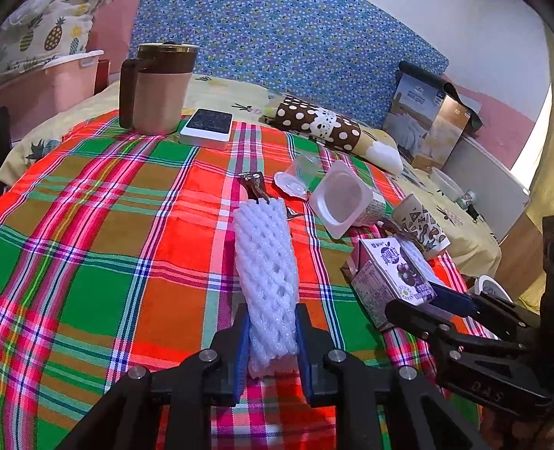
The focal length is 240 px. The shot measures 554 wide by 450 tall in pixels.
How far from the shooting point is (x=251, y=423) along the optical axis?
0.083 m

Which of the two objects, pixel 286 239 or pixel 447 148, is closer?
pixel 286 239

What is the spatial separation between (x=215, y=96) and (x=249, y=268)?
89.4 cm

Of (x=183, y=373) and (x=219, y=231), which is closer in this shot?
(x=183, y=373)

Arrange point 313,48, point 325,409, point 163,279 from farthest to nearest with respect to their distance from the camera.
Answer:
point 313,48 → point 163,279 → point 325,409

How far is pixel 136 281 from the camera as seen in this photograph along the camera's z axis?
12.1 cm

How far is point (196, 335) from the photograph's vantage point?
0.368 feet

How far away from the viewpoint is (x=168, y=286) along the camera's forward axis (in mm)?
127

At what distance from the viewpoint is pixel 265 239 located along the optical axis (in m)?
0.130

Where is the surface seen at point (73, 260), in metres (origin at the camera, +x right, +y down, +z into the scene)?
(-0.133, 0.019, 0.110)

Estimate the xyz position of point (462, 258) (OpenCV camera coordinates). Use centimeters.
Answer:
(68.8, 10.6, 66.5)

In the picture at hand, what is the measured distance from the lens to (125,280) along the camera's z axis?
11.8 centimetres

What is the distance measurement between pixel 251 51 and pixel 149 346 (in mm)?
1322

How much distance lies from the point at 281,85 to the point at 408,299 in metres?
1.296

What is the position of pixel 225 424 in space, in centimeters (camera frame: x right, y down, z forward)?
(-2.4, 9.3, 7.9)

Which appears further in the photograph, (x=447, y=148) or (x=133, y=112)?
(x=447, y=148)

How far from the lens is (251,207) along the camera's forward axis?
0.146m

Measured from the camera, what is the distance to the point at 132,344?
93 mm

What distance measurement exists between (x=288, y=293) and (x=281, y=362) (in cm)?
3.4

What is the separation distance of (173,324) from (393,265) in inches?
6.04

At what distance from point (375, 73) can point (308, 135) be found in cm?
88.6

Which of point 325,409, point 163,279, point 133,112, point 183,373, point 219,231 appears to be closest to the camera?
point 183,373

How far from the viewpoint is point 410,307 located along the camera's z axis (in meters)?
0.126
